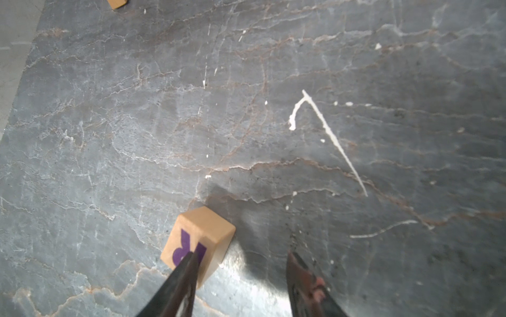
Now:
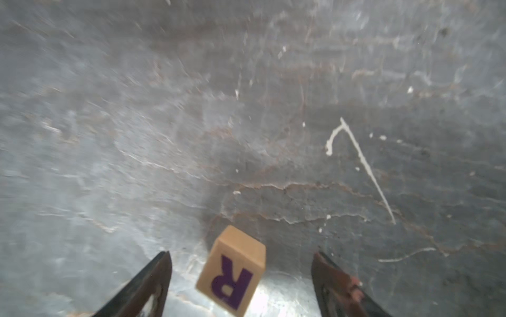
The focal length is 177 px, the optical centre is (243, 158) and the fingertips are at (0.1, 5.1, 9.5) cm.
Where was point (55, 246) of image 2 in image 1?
[75, 233]
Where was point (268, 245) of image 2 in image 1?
[237, 225]
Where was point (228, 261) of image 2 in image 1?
[186, 235]
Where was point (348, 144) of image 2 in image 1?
[311, 116]
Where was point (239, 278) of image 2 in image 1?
[195, 251]
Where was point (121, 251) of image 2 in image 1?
[120, 235]
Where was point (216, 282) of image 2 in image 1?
[176, 254]
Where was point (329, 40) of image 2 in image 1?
[287, 12]
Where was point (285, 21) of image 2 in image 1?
[244, 4]
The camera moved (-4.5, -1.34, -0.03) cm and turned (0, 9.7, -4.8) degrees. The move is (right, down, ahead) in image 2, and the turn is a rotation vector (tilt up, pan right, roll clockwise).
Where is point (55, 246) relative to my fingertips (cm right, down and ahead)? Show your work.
In image 1: (75, 233)
Lens distortion: small
With the camera's turn undone = (75, 233) rotated by (0, -9.7, 4.8) degrees = (-1, 230)
Parallax in x = -1 − 55 = -56 px
Pixels from centre = -1 − 243 = -244 px
Depth = (focal length × move right − pixels from centre × move ahead) ÷ parallax = (177 × (-4.5) − (-244) × (-0.03)) ÷ (-56) = (-796.5 − 7.32) ÷ (-56) = -803.82 ÷ (-56) = 14.4 cm
Right of the camera ≈ -15.3 cm
Down from the camera ≈ 6.6 cm
From the fingertips = (right, down, depth) − fingertips = (-15.3, 6.6, 14.4) − (0.1, 5.1, 9.5) = (-15.4, 1.5, 4.9) cm
Is that point where the fingertips would close? no
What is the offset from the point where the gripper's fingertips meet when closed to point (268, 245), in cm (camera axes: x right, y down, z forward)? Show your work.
In image 1: (237, 225)
Lens distortion: small
With the camera's turn undone = (237, 225) rotated by (0, -9.7, 4.8) degrees = (201, 225)
Parallax in x = 201 − 268 = -67 px
Pixels from centre = 201 − 243 = -42 px
Depth = (focal length × move right − pixels from centre × move ahead) ÷ parallax = (177 × (-4.5) − (-42) × (-0.03)) ÷ (-67) = (-796.5 − 1.26) ÷ (-67) = -797.76 ÷ (-67) = 11.9 cm
Right of the camera ≈ 1.6 cm
Down from the camera ≈ 5.4 cm
From the fingertips = (right, down, depth) − fingertips = (1.6, 5.4, 11.9) − (0.1, 5.1, 9.5) = (1.5, 0.3, 2.4) cm
Is that point where the fingertips would close? no
